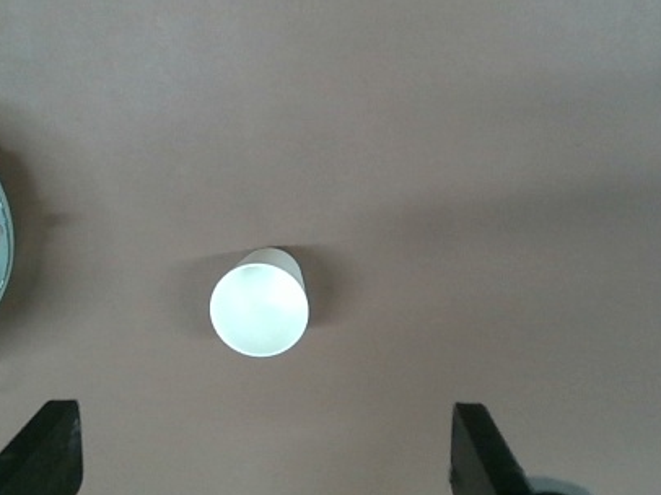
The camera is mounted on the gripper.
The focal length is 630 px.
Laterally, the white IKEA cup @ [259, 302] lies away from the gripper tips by 26 mm to the left.
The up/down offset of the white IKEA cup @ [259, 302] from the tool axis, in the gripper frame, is 44 mm down.
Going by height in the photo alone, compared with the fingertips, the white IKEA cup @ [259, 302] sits higher.
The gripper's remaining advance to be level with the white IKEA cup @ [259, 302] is 316 mm.
